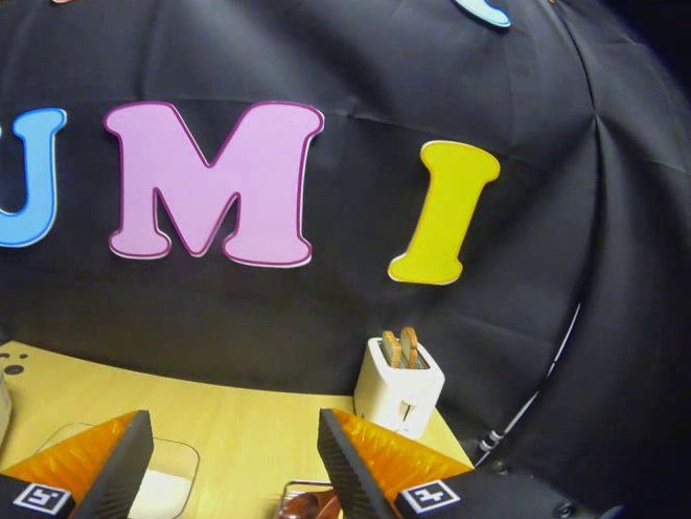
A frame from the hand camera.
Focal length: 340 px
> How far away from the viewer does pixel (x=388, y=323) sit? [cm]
Approximately 65.9 cm.
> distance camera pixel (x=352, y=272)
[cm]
I'd say 59.9 cm.
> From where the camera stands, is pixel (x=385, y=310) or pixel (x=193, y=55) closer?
It's pixel (x=193, y=55).
